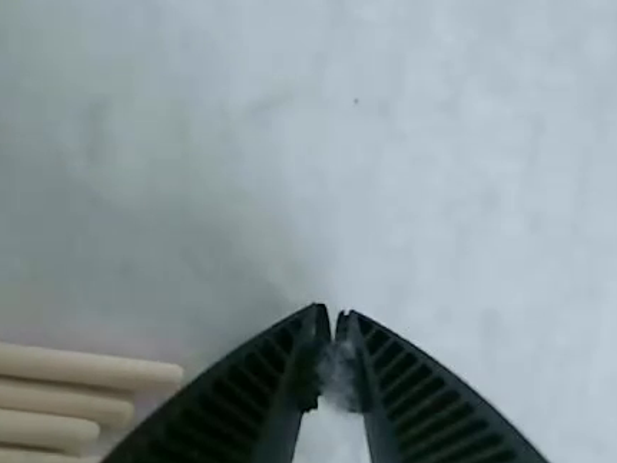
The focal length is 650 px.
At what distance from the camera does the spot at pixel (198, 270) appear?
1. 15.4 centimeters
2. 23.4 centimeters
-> 1
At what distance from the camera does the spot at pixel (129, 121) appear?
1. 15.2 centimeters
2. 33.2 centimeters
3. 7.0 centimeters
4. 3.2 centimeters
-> 1
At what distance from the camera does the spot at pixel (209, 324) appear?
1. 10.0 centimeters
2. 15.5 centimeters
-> 2
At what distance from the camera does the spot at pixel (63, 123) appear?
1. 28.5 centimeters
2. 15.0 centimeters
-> 2
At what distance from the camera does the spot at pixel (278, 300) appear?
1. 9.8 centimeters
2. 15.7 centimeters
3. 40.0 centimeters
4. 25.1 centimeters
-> 2
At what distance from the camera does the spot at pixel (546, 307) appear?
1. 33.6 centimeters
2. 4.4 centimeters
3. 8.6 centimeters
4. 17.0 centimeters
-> 4
